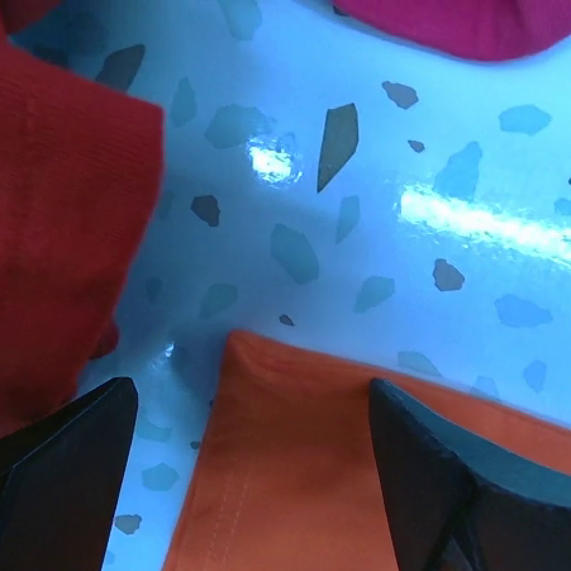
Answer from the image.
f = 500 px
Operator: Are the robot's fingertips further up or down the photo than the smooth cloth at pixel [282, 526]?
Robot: up
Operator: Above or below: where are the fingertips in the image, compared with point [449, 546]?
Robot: above
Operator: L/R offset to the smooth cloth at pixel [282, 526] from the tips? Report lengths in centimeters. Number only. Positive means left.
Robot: -1.0
